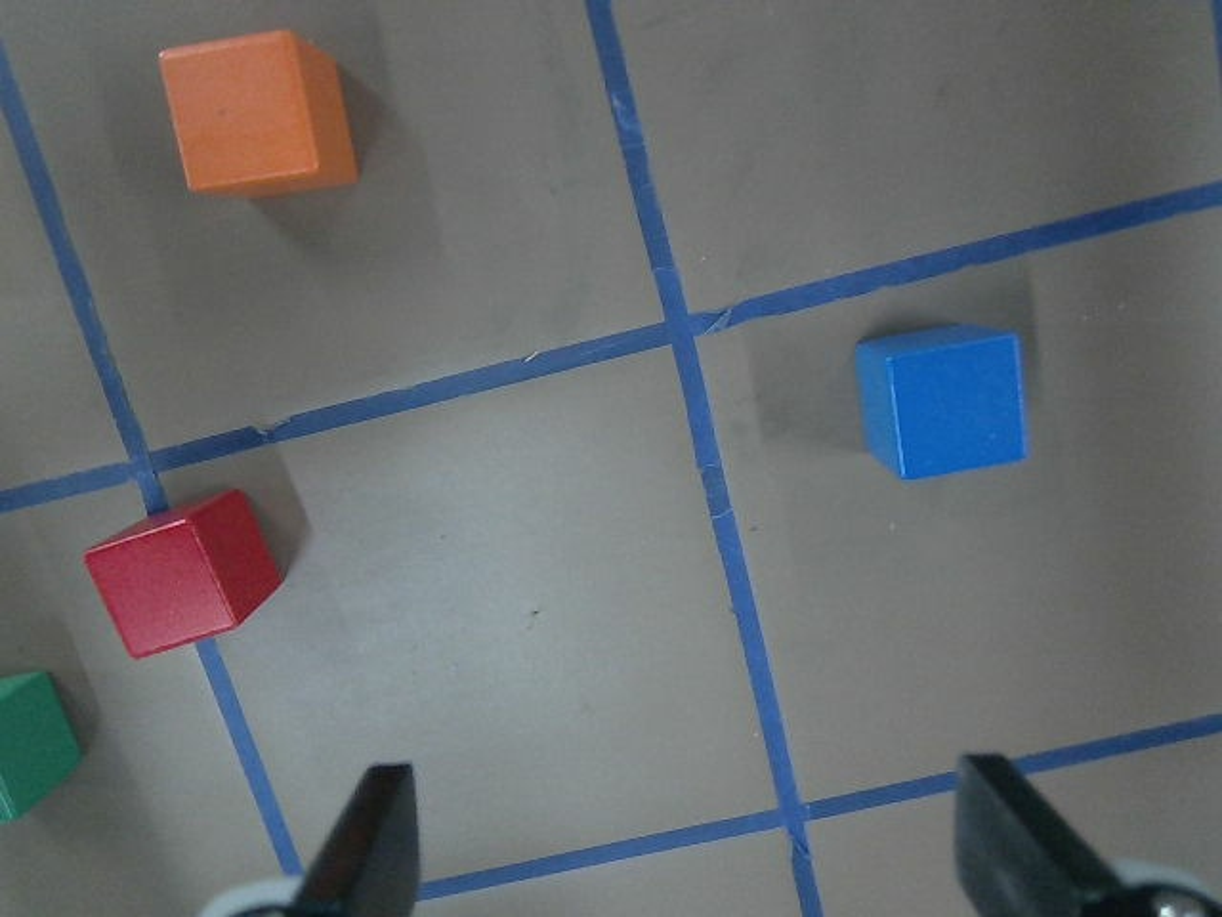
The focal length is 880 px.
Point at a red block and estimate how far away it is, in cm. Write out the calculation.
Location: (180, 577)
Opposite edges: (159, 515), (211, 634)
Span in pixels = sqrt((211 - 159)^2 + (634 - 515)^2) = 130 px
Actual span ≈ 5.3 cm
Distance from the camera = focal length * actual span / span in pixels = 880 * 5.3 / 130 = 35.9 cm
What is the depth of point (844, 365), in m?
0.38
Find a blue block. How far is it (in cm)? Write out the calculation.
Location: (940, 386)
Opposite edges: (861, 411), (1022, 391)
Span in pixels = sqrt((1022 - 861)^2 + (411 - 391)^2) = 162 px
Actual span ≈ 6.4 cm
Distance from the camera = focal length * actual span / span in pixels = 880 * 6.4 / 162 = 34.8 cm
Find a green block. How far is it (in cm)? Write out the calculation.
Location: (41, 753)
Opposite edges: (40, 673), (40, 799)
Span in pixels = 799 - 673 = 126 px
Actual span ≈ 5.6 cm
Distance from the camera = focal length * actual span / span in pixels = 880 * 5.6 / 126 = 39.1 cm
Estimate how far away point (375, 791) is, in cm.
13.3
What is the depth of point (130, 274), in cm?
37.7
